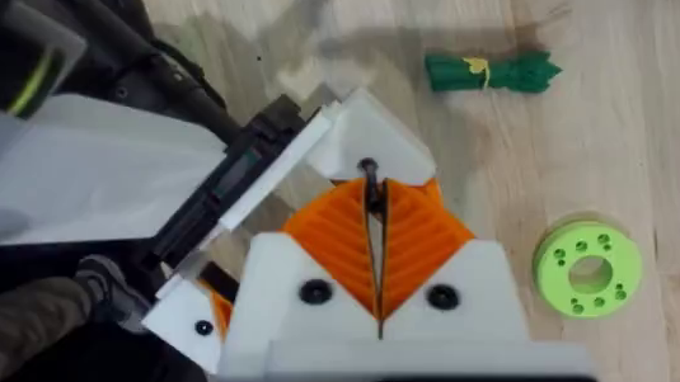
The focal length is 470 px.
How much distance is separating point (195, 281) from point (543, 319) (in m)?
0.333

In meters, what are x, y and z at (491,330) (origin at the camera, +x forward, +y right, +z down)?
(0.123, 0.040, 0.037)

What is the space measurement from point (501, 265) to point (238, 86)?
0.305 m

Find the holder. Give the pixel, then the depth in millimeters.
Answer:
(549, 270), 399 millimeters

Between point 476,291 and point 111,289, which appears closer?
point 476,291

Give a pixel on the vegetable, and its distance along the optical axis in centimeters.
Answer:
(489, 72), 35.3 centimeters

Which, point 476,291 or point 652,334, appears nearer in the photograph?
point 476,291

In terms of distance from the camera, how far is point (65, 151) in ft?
0.493

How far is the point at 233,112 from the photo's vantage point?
15.90 inches

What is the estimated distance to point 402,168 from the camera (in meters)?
0.215

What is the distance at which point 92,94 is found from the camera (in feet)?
0.703

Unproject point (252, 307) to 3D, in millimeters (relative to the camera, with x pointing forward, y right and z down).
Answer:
(138, -25, 34)

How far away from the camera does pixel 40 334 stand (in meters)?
1.161

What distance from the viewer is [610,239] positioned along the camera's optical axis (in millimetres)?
386

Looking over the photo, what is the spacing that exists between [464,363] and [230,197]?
0.135 m

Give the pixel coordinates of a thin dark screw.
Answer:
(369, 185)

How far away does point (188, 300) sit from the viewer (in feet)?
0.822

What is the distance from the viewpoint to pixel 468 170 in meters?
0.399

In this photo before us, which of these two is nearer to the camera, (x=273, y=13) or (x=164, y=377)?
(x=273, y=13)

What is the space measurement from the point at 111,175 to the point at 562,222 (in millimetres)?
366
